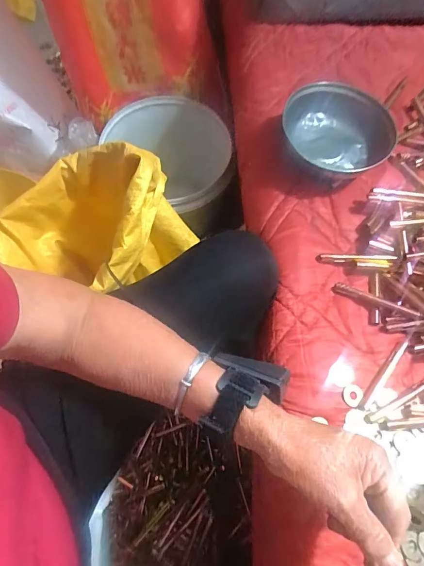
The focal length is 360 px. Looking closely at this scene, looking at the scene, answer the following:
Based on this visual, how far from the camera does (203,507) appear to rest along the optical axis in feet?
1.971

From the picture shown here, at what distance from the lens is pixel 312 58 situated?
577 mm

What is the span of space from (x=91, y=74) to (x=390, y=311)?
2.535 ft

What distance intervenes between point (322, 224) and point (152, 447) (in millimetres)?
531

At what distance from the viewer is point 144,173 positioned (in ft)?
1.465

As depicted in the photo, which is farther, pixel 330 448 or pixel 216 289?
pixel 216 289

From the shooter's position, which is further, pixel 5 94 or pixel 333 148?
pixel 5 94

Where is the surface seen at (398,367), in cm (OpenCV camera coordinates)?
(20.2, 9.1, 39.1)

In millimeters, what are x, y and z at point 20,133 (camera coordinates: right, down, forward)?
(-430, -335, 807)

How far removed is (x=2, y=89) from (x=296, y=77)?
0.665 m

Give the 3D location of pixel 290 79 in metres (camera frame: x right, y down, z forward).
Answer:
(0.120, -0.310, 0.550)

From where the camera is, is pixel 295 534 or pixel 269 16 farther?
pixel 269 16

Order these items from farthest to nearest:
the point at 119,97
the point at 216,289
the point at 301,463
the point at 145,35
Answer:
the point at 119,97 → the point at 145,35 → the point at 216,289 → the point at 301,463

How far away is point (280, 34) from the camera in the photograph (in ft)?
1.903

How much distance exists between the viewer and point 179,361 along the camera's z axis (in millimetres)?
306

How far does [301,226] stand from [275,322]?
126mm

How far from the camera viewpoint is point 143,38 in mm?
737

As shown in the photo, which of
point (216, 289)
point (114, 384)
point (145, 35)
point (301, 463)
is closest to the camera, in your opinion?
point (301, 463)

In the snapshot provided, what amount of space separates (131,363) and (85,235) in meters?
0.408

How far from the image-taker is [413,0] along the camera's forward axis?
0.558m

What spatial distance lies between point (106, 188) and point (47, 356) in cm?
34.0

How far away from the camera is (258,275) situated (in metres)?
0.397

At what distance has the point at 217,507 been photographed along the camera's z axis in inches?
26.67
